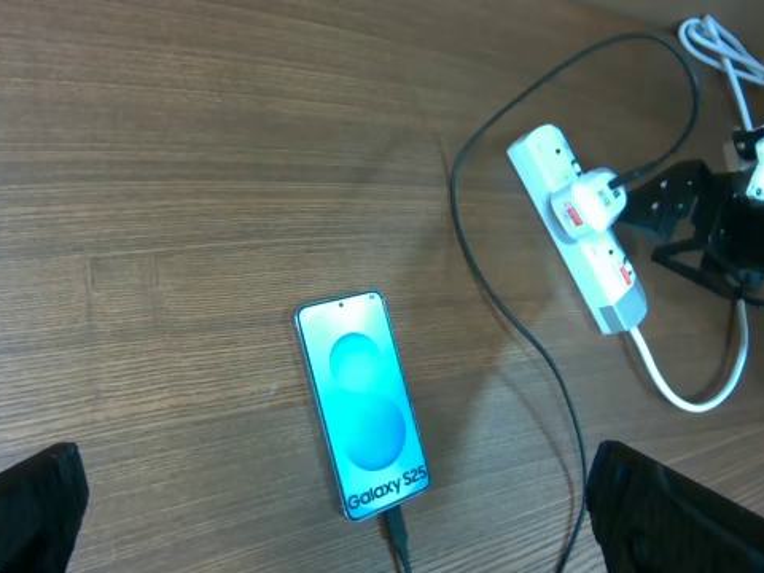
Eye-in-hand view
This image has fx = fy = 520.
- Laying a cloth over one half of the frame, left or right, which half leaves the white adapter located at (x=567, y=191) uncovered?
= left
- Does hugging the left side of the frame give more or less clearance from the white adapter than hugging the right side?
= more
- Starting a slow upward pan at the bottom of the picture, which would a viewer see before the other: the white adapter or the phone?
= the phone
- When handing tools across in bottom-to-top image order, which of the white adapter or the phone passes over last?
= the white adapter
